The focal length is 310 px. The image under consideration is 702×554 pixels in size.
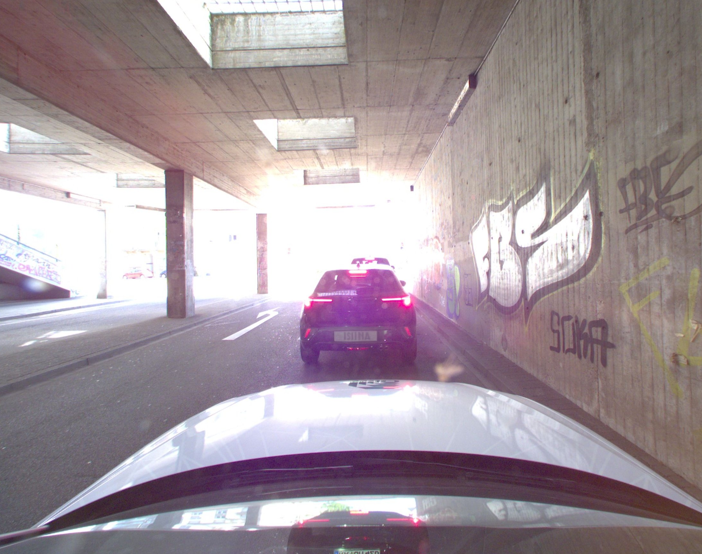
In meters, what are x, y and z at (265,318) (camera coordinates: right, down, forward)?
(-2.38, 1.15, 8.98)

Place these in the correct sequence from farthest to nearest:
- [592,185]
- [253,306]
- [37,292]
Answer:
[37,292] > [253,306] > [592,185]

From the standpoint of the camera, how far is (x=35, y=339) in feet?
23.8

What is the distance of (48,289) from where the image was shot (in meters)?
16.3

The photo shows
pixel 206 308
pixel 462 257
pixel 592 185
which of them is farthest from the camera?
pixel 206 308

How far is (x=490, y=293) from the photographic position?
510cm

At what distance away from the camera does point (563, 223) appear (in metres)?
3.09

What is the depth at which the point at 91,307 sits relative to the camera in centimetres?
1443

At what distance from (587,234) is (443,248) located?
555 cm

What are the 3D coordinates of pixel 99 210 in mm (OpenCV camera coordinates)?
(-12546, -3304, 16212)

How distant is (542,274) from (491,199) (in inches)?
72.5

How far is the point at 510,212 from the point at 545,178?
89 centimetres

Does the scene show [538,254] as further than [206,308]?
No

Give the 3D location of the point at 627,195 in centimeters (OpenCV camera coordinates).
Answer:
(219, -64, 230)

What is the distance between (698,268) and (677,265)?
132 millimetres

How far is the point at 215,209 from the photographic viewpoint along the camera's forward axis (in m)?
18.0

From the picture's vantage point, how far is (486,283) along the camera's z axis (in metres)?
5.32

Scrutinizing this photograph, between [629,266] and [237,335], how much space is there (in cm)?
671

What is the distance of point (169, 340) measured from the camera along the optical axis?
22.0 feet

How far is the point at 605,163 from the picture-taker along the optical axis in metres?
2.48

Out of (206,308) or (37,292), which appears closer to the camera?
(206,308)

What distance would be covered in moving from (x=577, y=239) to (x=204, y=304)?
12.9 meters

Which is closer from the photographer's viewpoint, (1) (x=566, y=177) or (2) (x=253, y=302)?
(1) (x=566, y=177)
